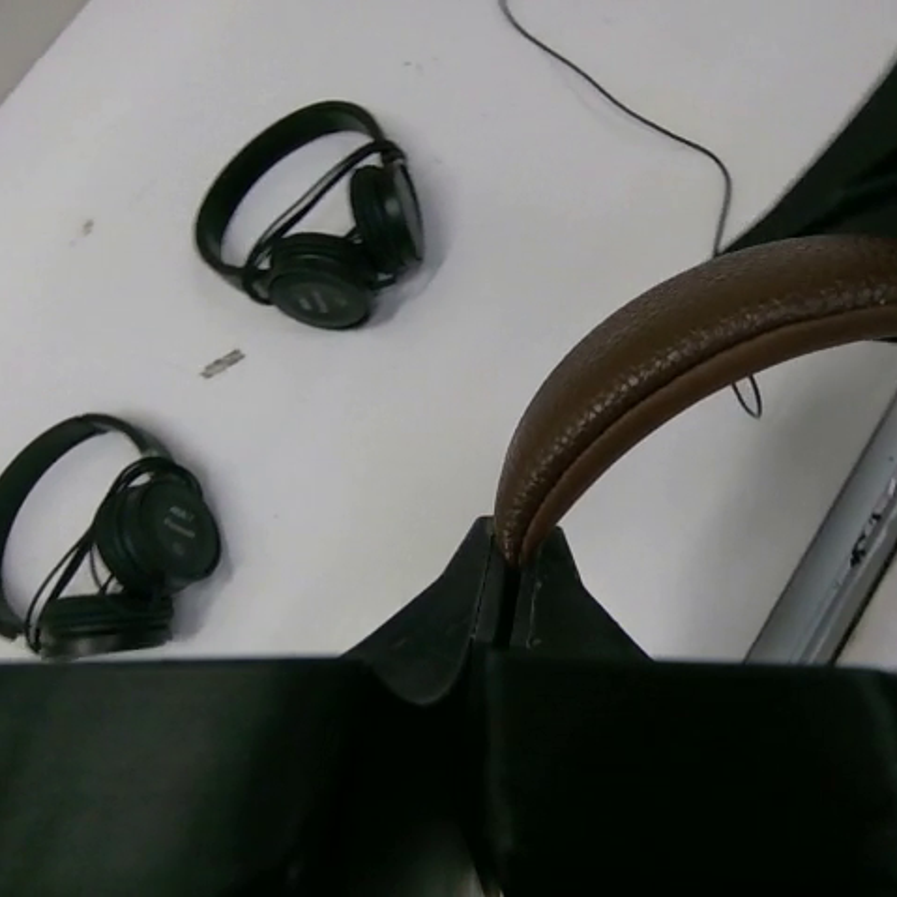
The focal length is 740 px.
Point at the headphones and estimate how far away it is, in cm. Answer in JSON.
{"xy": [323, 278], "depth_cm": 43.9}
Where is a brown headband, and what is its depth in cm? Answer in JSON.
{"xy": [757, 308], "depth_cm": 10.2}
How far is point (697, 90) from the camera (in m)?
0.502
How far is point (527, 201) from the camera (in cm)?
49.8
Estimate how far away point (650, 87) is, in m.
0.508
